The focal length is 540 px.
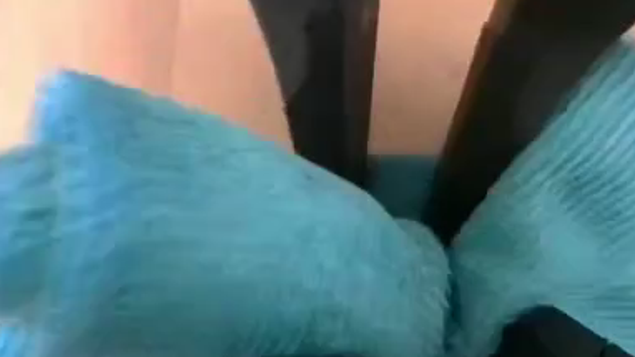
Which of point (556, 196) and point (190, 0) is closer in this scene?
point (556, 196)

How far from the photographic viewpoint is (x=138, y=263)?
8.1 centimetres

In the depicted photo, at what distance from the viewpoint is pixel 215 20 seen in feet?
0.524

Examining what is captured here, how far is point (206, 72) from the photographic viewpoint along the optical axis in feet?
0.499

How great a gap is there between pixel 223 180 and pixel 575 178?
0.208 ft

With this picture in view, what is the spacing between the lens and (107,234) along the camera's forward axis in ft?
0.265

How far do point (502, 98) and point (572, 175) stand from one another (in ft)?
0.072

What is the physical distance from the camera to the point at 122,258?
0.081 meters

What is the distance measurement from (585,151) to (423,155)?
0.048 metres

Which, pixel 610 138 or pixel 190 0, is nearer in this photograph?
pixel 610 138

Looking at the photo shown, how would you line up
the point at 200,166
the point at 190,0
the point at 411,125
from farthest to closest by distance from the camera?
the point at 190,0 → the point at 411,125 → the point at 200,166

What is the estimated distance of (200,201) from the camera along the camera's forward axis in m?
0.082

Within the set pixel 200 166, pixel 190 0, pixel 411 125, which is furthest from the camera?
pixel 190 0

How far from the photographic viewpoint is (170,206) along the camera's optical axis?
0.081m

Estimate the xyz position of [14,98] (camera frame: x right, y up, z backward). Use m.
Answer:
(-0.077, 0.020, -0.150)

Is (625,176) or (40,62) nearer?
(625,176)

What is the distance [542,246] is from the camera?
0.095 meters

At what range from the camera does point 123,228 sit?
81 millimetres

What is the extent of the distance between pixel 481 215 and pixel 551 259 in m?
0.015

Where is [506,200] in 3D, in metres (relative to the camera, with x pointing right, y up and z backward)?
(0.035, -0.004, -0.095)

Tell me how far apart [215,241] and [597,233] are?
0.069 metres

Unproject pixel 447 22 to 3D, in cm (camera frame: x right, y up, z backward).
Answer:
(3.9, 4.6, -15.8)
